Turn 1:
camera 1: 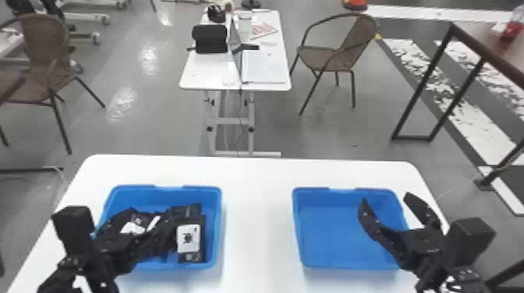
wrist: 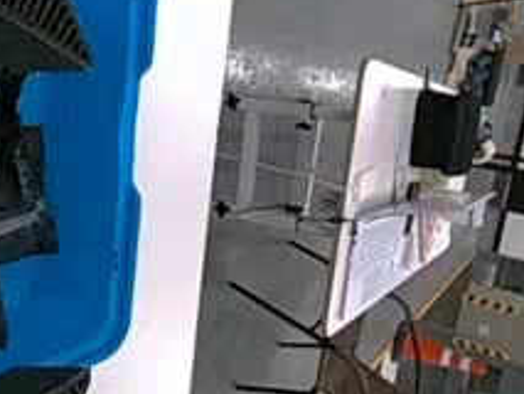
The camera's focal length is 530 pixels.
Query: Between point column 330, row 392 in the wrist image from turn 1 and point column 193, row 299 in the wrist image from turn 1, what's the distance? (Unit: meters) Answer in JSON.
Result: {"answer_m": 1.70}
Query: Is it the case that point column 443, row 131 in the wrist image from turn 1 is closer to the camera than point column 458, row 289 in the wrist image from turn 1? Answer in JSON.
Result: {"answer": true}
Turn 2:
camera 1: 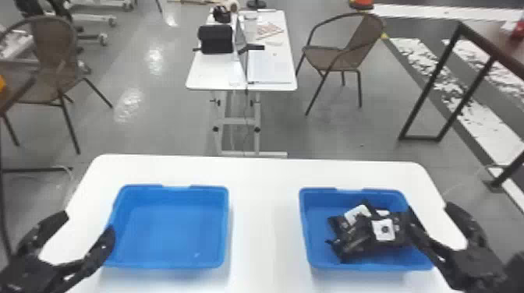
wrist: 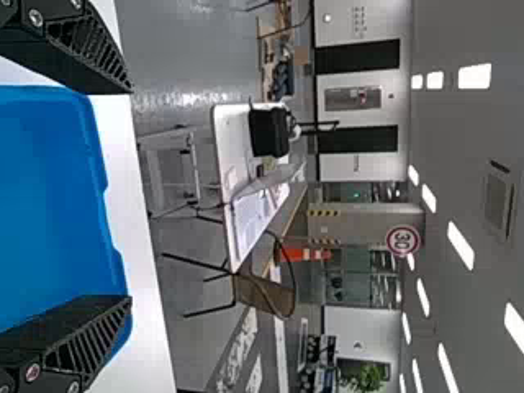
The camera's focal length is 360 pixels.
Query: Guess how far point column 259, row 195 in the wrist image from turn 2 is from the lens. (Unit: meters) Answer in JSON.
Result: {"answer_m": 1.59}
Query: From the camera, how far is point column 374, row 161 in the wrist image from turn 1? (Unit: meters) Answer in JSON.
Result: {"answer_m": 1.17}
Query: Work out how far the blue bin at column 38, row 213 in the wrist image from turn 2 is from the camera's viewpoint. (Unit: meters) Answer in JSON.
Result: {"answer_m": 0.42}
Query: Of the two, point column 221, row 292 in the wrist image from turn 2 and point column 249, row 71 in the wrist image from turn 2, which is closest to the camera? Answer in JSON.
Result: {"answer": "point column 221, row 292 in the wrist image from turn 2"}
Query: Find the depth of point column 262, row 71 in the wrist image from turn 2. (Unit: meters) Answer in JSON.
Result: {"answer_m": 4.55}
